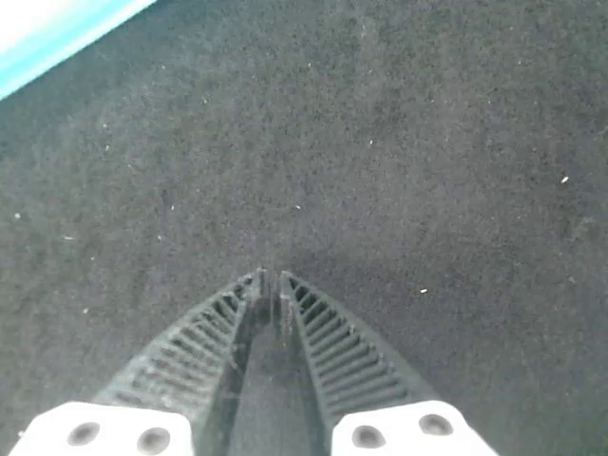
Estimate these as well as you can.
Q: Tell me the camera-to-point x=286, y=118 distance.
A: roughly 15.5 cm
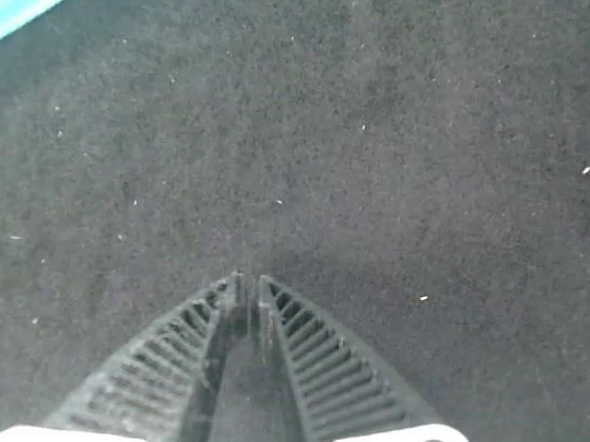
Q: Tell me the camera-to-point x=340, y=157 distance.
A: roughly 15.3 cm
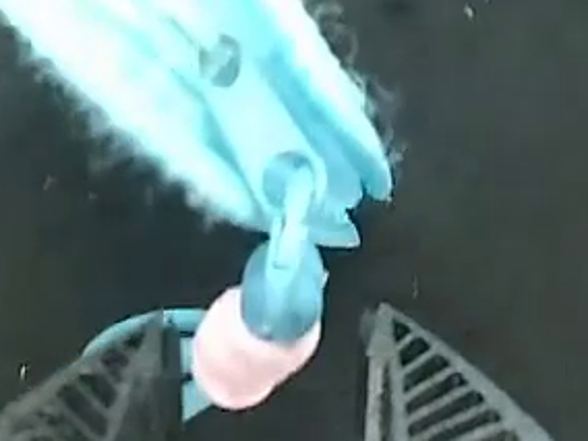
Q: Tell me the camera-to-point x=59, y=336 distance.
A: roughly 26.3 cm
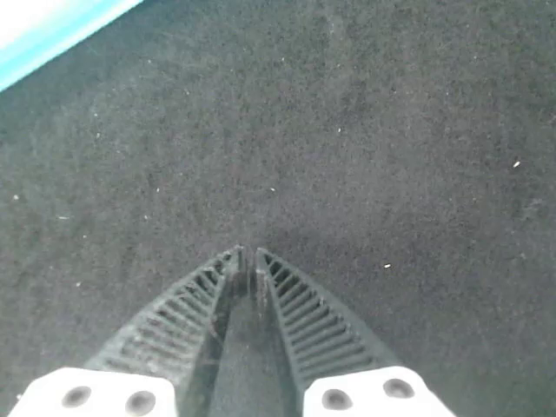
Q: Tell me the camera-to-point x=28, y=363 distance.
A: roughly 15.2 cm
